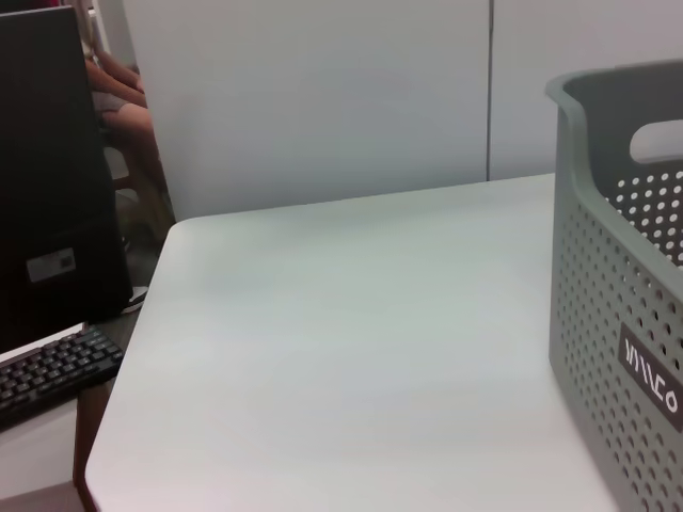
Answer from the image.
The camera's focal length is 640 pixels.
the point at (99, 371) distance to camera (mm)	793
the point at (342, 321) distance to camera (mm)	519
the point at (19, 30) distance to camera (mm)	586
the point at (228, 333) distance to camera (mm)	520
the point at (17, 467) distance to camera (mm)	696
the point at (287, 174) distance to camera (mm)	774
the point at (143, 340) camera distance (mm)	523
